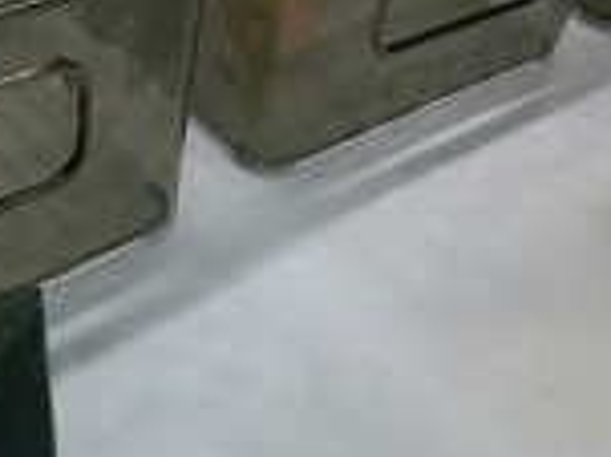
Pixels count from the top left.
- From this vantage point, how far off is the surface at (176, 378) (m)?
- approximately 0.197 m
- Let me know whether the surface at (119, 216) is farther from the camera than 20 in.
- no
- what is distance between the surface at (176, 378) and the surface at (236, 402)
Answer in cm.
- approximately 1.5 cm
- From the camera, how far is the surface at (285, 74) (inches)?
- approximately 9.1 in
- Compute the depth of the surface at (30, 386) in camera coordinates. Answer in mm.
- approximately 90 mm
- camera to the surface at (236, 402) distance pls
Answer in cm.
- approximately 19.5 cm
